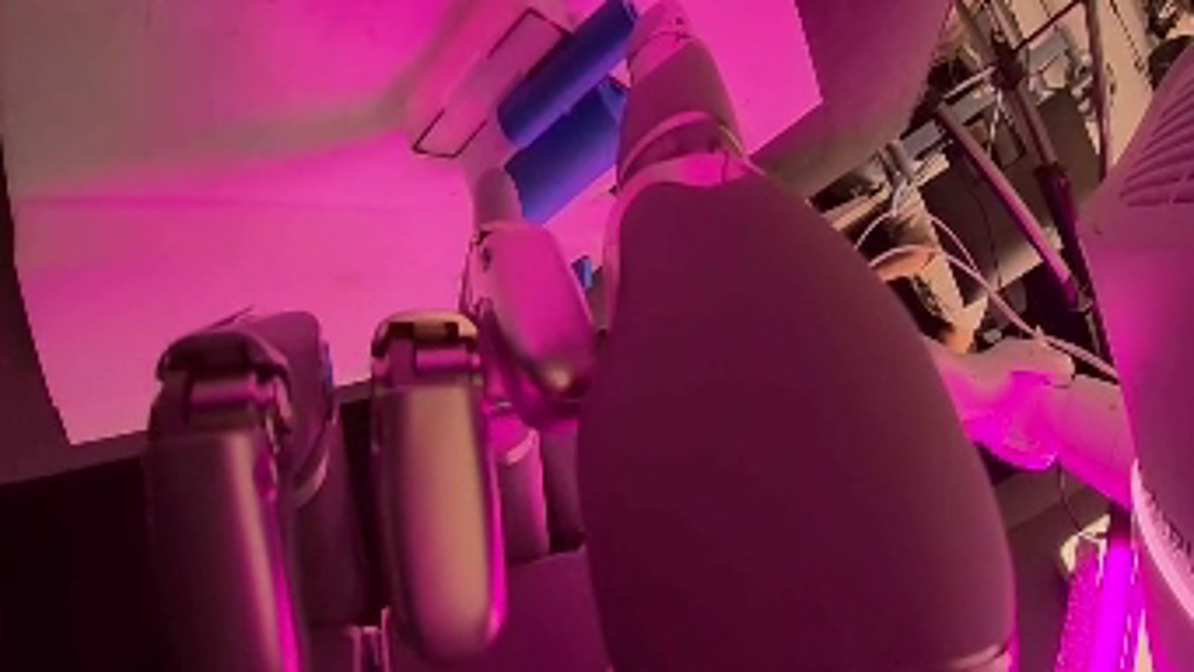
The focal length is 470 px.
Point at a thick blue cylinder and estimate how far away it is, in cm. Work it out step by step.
Pixel: (597, 47)
Edges: (506, 135), (633, 9)
Size in pixels = √((633 - 506)² + (135 - 9)²) = 179 px
Physical size ≈ 5.0 cm
Depth = focal length × physical size / size in pixels = 470 × 5.0 / 179 = 13.1 cm
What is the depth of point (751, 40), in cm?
21.2
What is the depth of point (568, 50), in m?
0.131
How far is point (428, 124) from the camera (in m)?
0.136
